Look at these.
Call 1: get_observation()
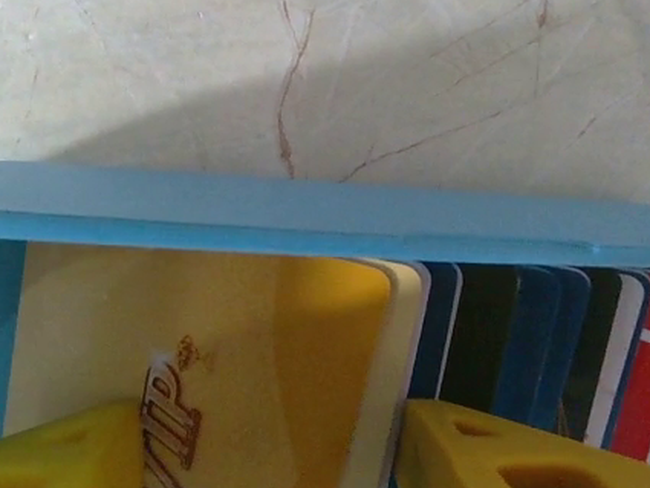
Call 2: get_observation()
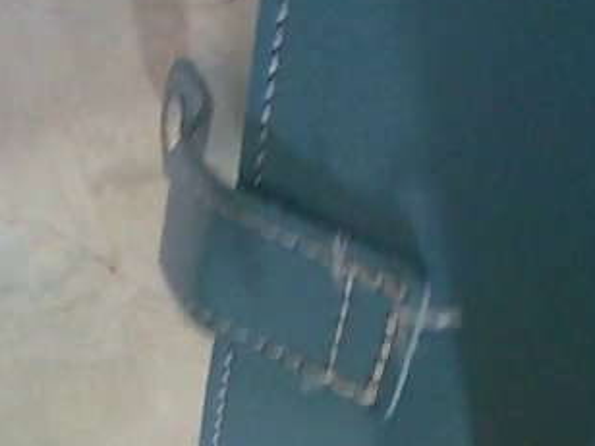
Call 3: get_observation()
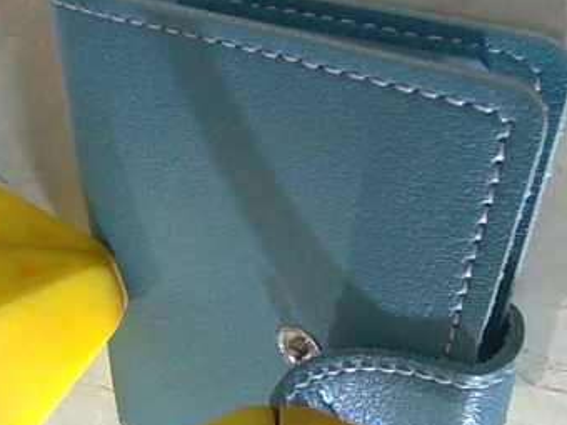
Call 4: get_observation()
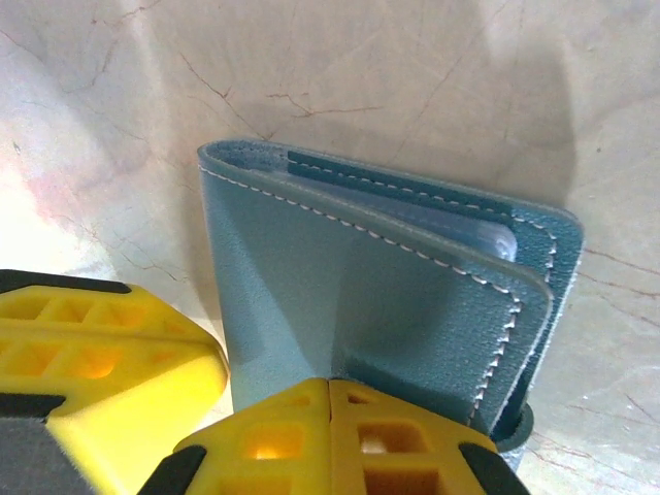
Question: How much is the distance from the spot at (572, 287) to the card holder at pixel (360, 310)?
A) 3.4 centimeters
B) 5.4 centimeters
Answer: A

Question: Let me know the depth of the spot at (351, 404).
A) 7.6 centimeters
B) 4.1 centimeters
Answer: A

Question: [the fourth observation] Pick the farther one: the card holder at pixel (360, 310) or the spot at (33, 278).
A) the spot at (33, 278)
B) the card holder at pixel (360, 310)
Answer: A

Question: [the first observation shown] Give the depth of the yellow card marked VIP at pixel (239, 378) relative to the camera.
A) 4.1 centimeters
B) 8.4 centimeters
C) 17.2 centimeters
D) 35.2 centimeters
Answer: B

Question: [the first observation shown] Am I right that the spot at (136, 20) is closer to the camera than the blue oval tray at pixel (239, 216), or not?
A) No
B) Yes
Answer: A

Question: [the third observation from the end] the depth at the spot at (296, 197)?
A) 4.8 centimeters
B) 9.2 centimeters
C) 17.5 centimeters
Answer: B

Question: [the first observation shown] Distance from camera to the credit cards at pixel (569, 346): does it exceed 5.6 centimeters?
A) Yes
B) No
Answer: A

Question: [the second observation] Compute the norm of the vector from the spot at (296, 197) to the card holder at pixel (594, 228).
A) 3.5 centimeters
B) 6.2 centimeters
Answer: A

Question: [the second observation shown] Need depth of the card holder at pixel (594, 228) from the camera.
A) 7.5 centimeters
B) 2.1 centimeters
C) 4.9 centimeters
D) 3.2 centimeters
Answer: A

